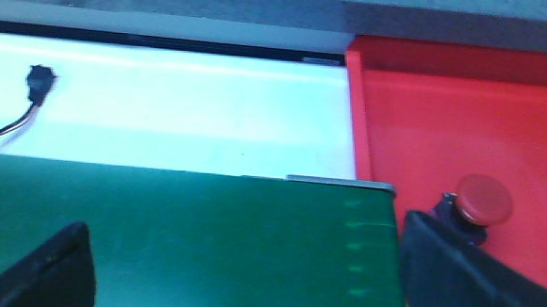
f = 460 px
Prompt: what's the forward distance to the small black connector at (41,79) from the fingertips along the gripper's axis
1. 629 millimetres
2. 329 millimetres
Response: 2.

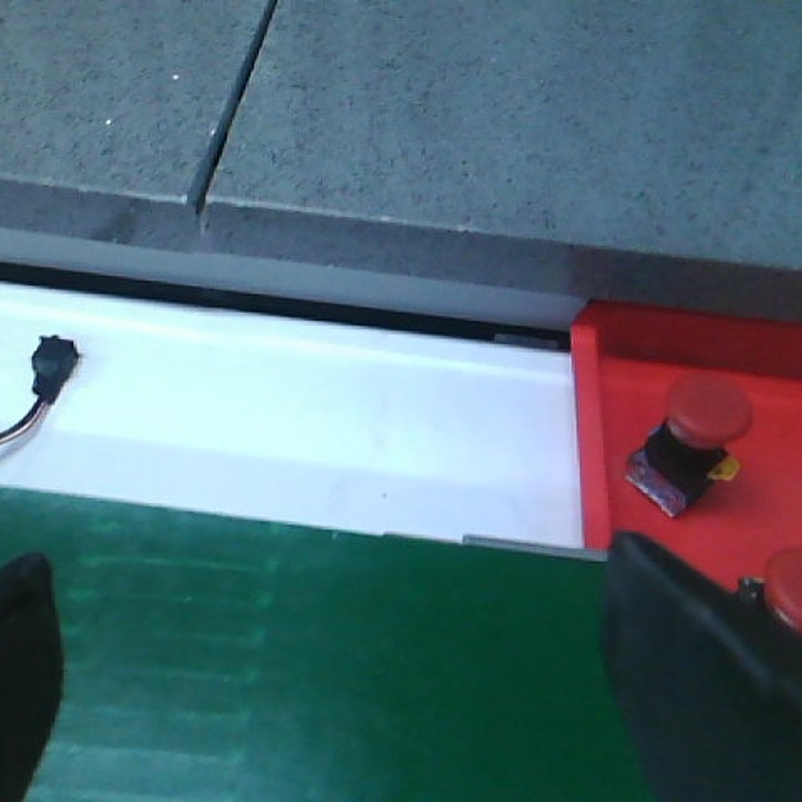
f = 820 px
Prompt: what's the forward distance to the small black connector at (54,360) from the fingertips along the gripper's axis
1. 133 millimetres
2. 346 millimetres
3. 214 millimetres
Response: 2.

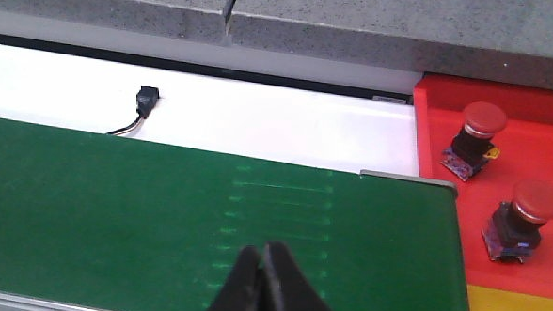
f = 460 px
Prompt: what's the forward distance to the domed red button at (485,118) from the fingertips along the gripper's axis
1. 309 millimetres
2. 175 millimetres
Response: 1.

